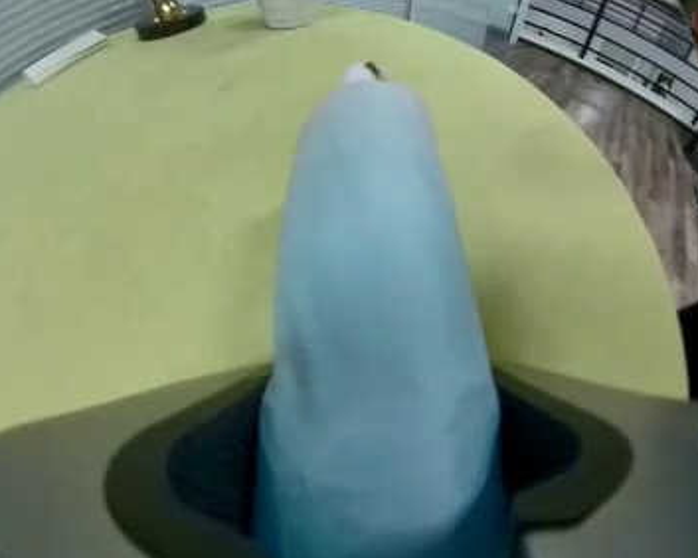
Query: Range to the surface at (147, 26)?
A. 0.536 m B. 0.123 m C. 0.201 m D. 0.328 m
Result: D
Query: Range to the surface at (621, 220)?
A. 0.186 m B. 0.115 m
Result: A
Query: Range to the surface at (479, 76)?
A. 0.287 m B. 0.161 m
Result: A
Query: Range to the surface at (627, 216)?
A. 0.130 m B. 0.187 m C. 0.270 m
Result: B
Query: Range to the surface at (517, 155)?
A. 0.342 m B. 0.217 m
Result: B
